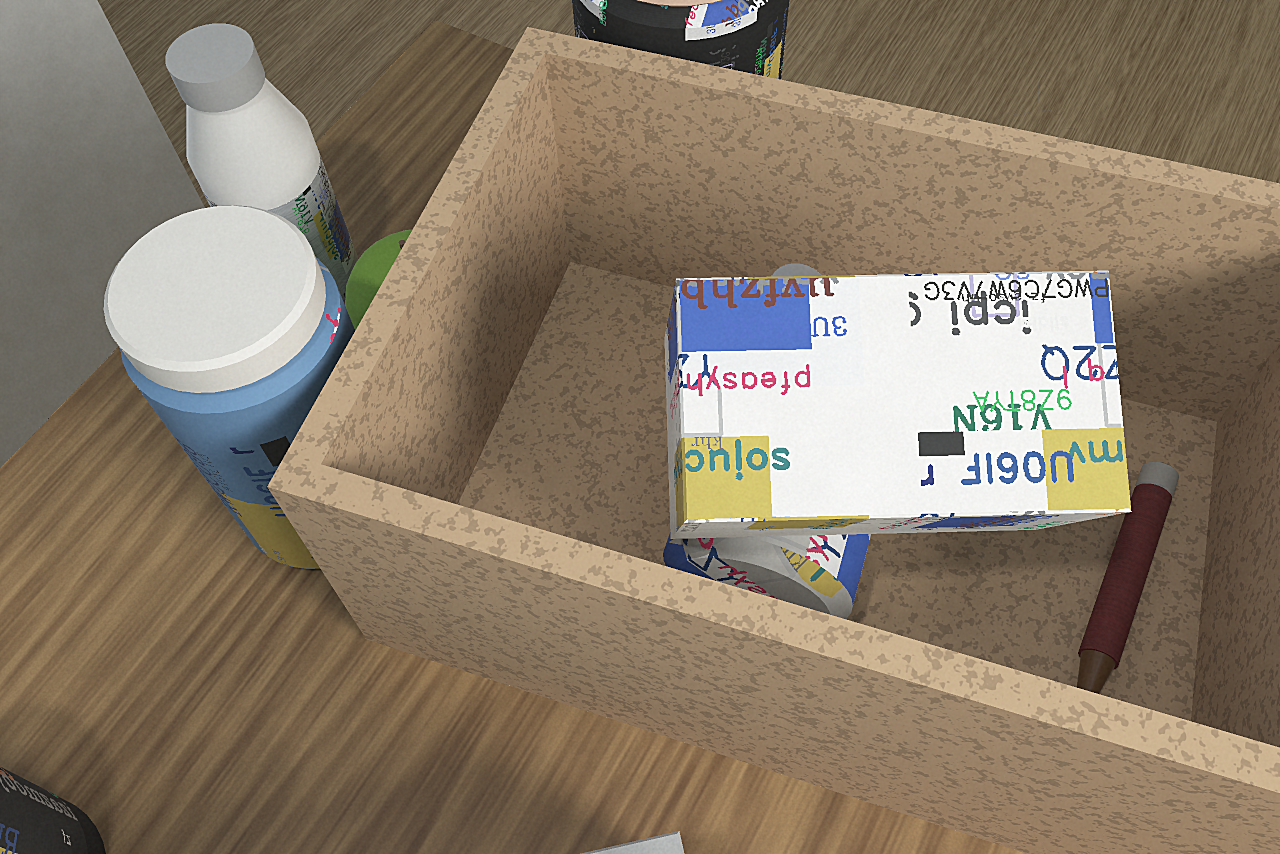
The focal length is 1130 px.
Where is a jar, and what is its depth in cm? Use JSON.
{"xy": [231, 350], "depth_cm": 32.1}
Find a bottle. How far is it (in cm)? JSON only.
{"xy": [255, 141], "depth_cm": 40.4}
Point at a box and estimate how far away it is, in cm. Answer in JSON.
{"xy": [892, 404], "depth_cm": 30.0}
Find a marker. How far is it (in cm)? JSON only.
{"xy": [1126, 575], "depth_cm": 40.8}
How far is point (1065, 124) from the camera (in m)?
1.620
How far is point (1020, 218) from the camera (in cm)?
40.0
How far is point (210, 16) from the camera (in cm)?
178.9
